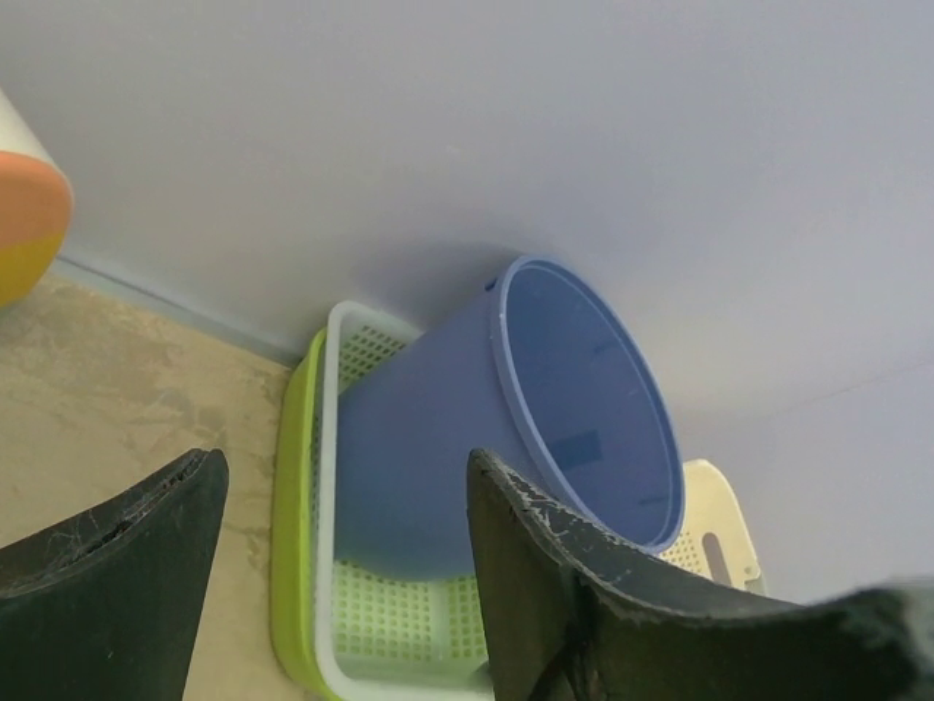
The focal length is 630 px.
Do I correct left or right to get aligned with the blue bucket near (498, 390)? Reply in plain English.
Horizontally, the blue bucket near (498, 390) is offset from the gripper to the right.
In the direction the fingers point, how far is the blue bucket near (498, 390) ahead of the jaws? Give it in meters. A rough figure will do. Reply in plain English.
The blue bucket near (498, 390) lies ahead of the gripper tips, along the gripper axis, by 0.19 m.
